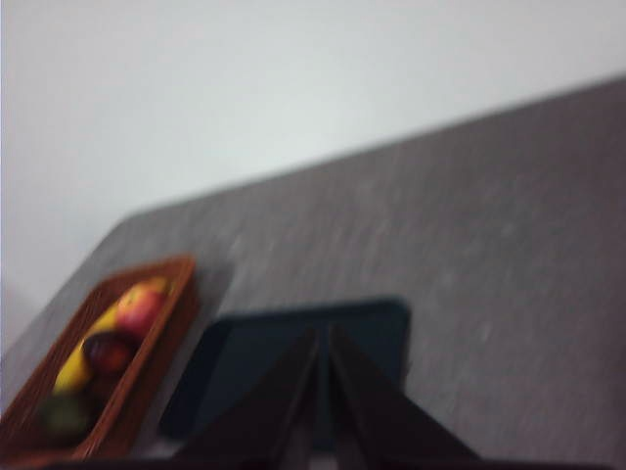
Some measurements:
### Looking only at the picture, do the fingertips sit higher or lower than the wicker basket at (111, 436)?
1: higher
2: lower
1: higher

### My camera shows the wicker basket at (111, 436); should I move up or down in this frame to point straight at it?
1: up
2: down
2: down

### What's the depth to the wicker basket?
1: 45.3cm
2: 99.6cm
1: 45.3cm

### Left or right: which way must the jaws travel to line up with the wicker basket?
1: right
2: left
2: left

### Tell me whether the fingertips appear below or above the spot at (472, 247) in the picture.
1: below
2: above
1: below

